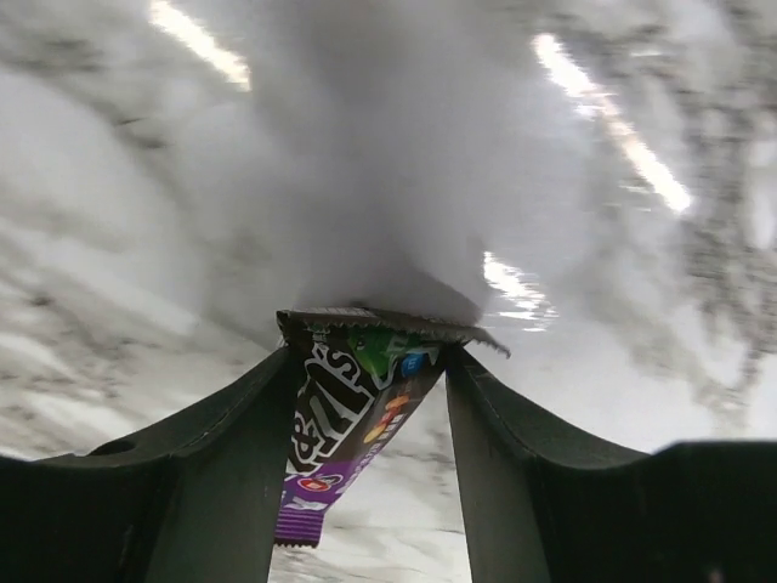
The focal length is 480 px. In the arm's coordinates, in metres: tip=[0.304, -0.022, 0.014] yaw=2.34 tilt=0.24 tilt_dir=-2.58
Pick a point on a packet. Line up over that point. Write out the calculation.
Packet: pixel (373, 361)
Spot straight below the gripper: (371, 357)
Error right in the image ≈ 0.000 m
Error up in the image ≈ 0.013 m
Image right, in the arm's axes = (cos(yaw), sin(yaw)) = (cos(2.34), sin(2.34)) = (-0.696, 0.718)
Image up, in the arm's axes = (-sin(yaw), cos(yaw)) = (-0.718, -0.696)
Move = error right × image right + error up × image up = 0.000 × (-0.696, 0.718) + 0.013 × (-0.718, -0.696) = (-0.009, -0.009) m
Target = tip + move = (0.304, -0.022) + (-0.009, -0.009) = (0.295, -0.031) m
Distance to move = √((-0.009)² + (-0.009)²) = 0.013 m
Lined up to begin with (within 0.02 m)? 0.013 < 0.02, so yes
